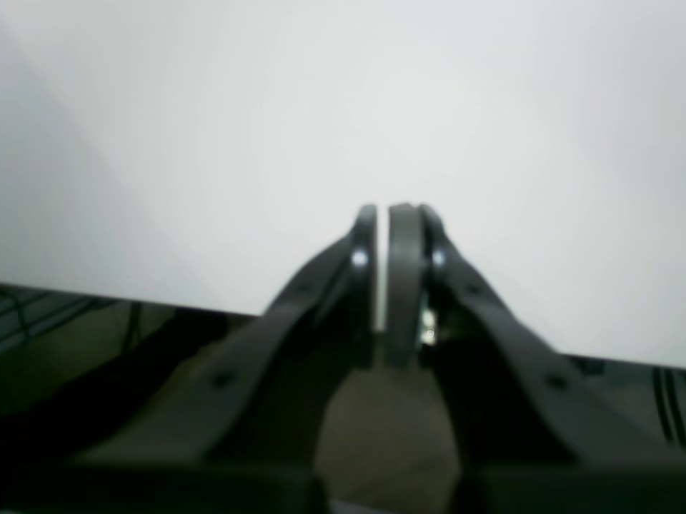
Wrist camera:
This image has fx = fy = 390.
the surface at [582, 109] camera distance - 5 in
camera range to the surface at [657, 122] - 4 in
more distant: the surface at [117, 180] or the surface at [572, 65] - the surface at [117, 180]
